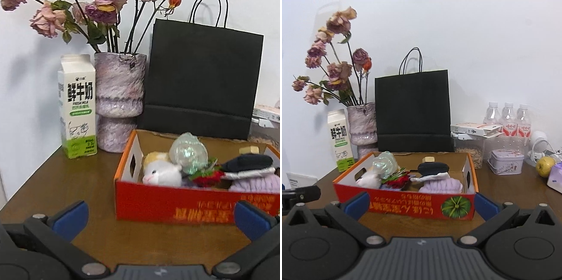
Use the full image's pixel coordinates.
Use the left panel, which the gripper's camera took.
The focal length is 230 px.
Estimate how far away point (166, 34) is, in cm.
46.3
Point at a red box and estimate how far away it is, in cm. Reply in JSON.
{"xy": [212, 208], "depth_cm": 32.0}
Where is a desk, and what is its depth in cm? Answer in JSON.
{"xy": [76, 187], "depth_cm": 40.4}
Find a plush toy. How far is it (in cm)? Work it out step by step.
Pixel: (162, 173)
Edges: (143, 171), (181, 174)
Span in the image = √((181 - 143)² + (174 - 171)²) = 38 px
Physical span ≈ 6.3 cm
Distance = focal length · physical span / span in the image = 230 · 6.3 / 38 = 38.1 cm
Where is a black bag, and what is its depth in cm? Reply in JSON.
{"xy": [202, 85], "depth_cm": 49.8}
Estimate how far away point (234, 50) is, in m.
0.46
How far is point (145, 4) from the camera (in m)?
0.53
